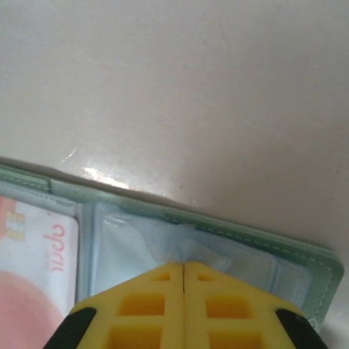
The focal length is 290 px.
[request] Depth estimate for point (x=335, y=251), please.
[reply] approximately 8.8 centimeters
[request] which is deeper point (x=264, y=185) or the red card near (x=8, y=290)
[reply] the red card near (x=8, y=290)
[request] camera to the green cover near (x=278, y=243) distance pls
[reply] approximately 9.1 centimeters
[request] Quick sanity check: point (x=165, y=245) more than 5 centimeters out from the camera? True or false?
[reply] true
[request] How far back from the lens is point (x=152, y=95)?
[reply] approximately 8.8 centimeters
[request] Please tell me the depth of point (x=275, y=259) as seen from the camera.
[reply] approximately 9.1 centimeters
